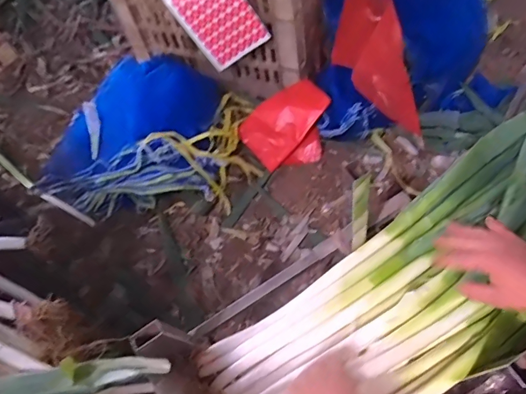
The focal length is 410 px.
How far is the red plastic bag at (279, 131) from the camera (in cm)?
101.5
